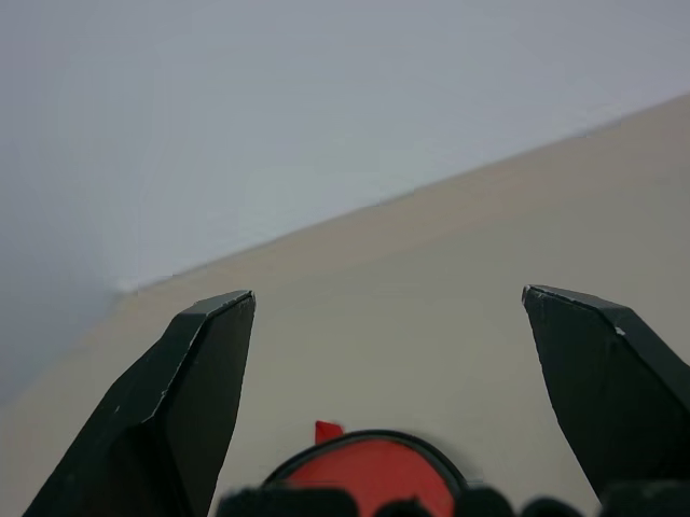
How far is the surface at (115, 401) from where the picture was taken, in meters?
0.061 m.
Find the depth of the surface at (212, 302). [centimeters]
9.1 cm.
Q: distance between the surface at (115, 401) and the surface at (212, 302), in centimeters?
3.2 cm.
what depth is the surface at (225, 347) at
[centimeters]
8.2 cm.
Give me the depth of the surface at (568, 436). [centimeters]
8.2 cm.
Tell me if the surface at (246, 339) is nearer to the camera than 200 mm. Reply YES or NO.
YES.
